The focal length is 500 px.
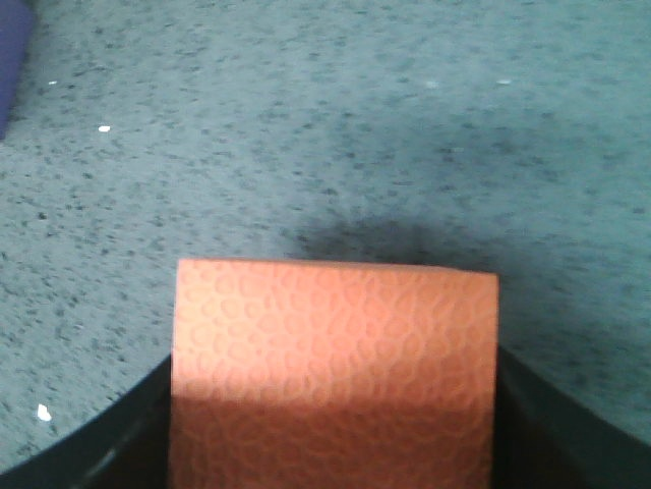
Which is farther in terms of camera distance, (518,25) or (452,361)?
(518,25)

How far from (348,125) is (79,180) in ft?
0.359

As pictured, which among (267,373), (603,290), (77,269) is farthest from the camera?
(77,269)

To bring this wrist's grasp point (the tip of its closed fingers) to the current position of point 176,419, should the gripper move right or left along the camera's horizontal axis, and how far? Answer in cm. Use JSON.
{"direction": "left", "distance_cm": 2.7}

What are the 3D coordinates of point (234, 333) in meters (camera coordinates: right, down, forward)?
(-0.015, 0.017, 0.085)

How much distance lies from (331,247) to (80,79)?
12.6cm

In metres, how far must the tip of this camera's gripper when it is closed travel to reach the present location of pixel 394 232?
0.080

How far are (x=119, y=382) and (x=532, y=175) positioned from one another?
0.558 feet

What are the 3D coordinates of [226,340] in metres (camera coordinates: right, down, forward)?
(-0.016, 0.018, 0.085)

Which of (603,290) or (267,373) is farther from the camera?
(603,290)

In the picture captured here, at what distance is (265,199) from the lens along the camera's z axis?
7.62 inches

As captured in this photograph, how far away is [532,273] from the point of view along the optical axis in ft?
0.587

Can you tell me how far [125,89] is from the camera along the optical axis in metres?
0.208

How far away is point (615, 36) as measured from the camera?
0.192 m

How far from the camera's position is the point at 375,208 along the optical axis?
0.619 feet

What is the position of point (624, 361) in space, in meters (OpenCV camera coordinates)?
(0.102, 0.043, 0.171)

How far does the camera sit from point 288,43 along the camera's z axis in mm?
205

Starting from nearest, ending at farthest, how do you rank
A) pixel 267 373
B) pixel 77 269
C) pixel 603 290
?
pixel 267 373
pixel 603 290
pixel 77 269

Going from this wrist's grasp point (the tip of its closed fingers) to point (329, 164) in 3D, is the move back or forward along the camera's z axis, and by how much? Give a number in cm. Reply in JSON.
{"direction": "forward", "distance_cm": 7.7}

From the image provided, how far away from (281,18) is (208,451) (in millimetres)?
181

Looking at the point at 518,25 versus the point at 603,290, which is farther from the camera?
the point at 518,25

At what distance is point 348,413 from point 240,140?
0.139 m

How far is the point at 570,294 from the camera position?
0.579 feet

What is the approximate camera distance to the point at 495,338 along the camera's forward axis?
8.6 centimetres

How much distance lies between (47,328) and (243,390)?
14.0 centimetres

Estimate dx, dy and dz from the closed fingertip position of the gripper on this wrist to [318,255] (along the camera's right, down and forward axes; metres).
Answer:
(-0.004, -0.024, 0.071)

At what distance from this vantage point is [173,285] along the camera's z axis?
0.626ft
